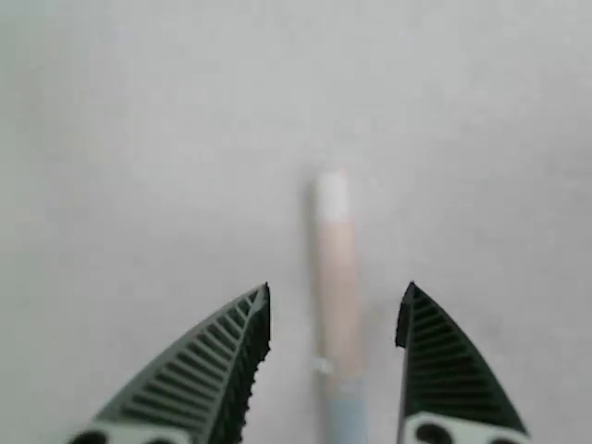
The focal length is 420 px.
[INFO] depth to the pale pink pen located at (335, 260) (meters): 0.163
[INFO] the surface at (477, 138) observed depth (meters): 0.148
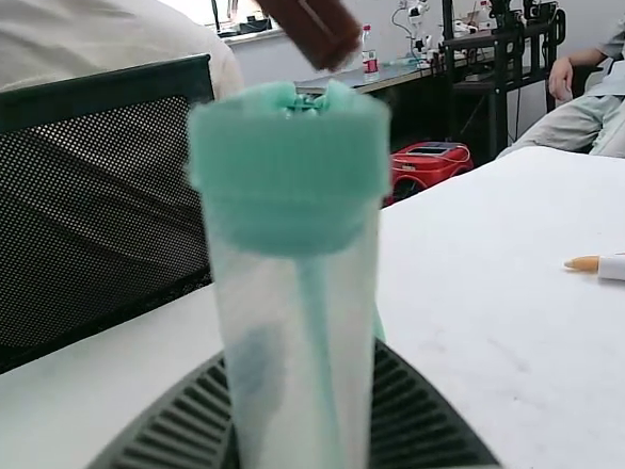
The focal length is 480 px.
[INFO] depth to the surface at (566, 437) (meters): 0.248
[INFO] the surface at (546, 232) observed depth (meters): 0.447
